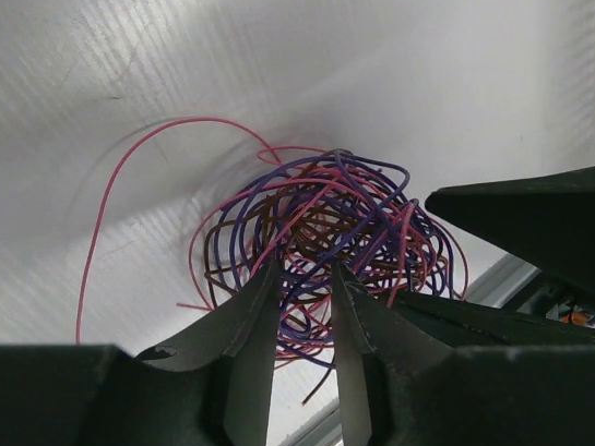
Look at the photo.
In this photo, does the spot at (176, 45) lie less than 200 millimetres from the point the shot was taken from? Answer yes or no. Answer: Yes.
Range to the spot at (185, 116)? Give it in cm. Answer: It's 17.3 centimetres away.
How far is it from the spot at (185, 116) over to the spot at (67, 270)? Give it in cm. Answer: 7.8 centimetres
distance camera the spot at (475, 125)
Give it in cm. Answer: That's 25.7 centimetres.
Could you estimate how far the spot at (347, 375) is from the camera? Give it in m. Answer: Depth: 0.098 metres.
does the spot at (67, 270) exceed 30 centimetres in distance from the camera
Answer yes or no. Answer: No.
